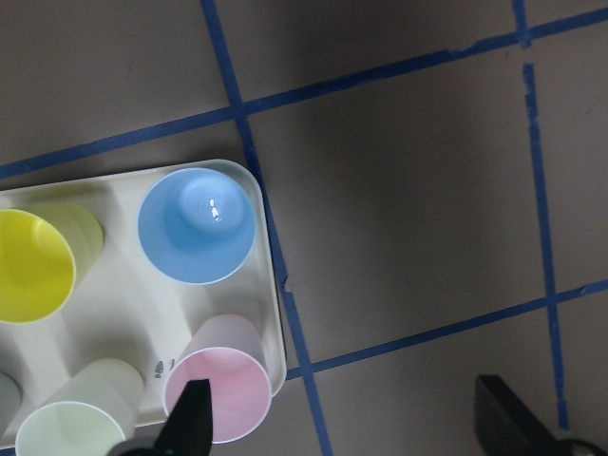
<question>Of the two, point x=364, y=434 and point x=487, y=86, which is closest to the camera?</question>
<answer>Point x=487, y=86</answer>
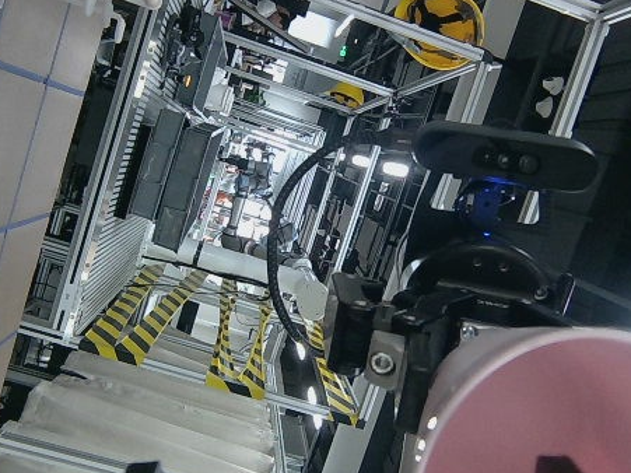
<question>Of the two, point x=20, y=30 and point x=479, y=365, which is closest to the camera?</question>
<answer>Point x=479, y=365</answer>
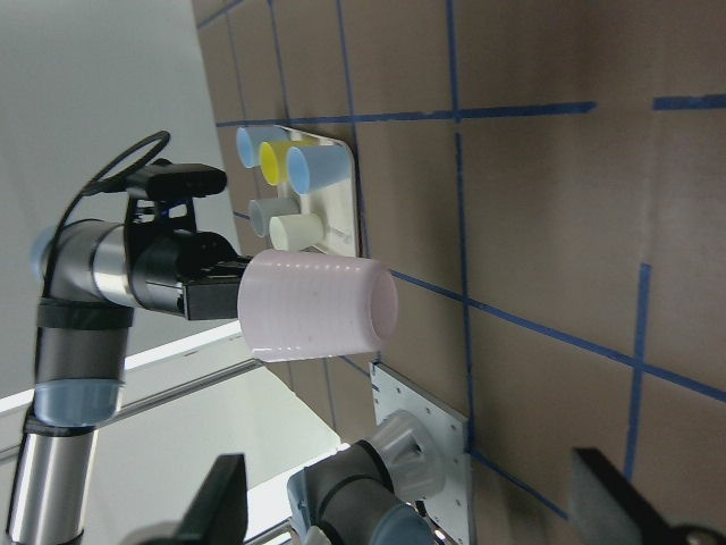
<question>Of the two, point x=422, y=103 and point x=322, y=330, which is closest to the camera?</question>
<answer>Point x=322, y=330</answer>
